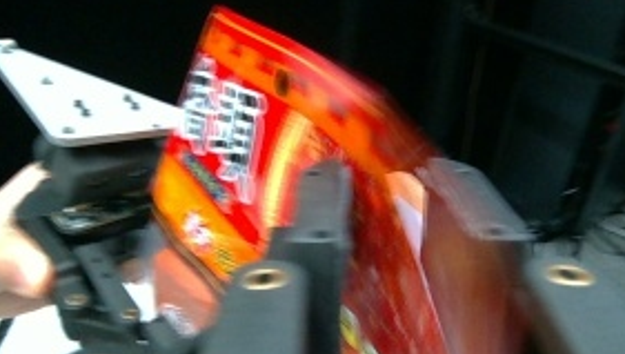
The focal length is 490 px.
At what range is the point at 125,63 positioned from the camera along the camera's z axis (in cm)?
120.3

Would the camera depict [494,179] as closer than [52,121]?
No

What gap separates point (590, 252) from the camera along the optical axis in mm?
1704

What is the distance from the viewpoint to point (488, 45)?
1.479 m

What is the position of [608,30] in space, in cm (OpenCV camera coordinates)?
(87.1, -43.2, 135.0)

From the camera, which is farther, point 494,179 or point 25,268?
point 494,179

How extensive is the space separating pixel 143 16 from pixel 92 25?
0.115 metres

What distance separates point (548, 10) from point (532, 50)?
32.9cm

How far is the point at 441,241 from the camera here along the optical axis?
0.084 meters

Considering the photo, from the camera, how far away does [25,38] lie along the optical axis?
1083 millimetres

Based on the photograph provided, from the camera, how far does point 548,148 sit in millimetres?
1606

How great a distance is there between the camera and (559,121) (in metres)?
1.544

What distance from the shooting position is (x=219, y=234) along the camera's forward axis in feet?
0.552

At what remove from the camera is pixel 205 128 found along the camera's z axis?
0.171 metres

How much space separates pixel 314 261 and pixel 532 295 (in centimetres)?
3.2

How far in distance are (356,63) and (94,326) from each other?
4.639ft

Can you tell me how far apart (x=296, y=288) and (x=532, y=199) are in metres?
1.837

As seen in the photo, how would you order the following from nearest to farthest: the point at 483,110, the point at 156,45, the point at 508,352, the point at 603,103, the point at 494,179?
the point at 508,352
the point at 156,45
the point at 603,103
the point at 483,110
the point at 494,179

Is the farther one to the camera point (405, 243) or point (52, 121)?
point (52, 121)

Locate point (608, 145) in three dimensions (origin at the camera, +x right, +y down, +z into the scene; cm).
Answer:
(94.4, -9.9, 147.4)

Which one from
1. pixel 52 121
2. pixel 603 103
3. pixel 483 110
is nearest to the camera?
pixel 52 121

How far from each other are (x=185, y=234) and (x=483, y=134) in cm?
164.4

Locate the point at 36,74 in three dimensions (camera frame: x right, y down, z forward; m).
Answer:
(-0.124, -0.046, 0.224)
